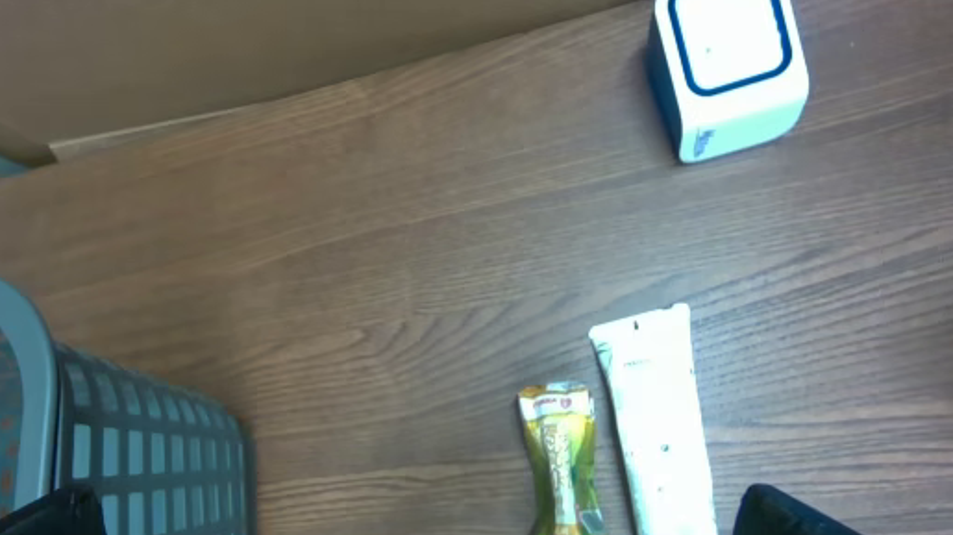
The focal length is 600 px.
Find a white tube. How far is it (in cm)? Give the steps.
Pixel: (641, 343)
Edge pixels: (629, 471), (707, 460)
Span in pixels = sqrt((707 - 629)^2 + (471 - 460)^2) = 79 px
Physical span ≈ 5.4 cm
Distance = focal length * physical span / span in pixels = 600 * 5.4 / 79 = 41.0 cm
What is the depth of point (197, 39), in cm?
56.3
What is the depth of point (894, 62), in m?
0.472
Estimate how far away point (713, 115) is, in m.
0.441
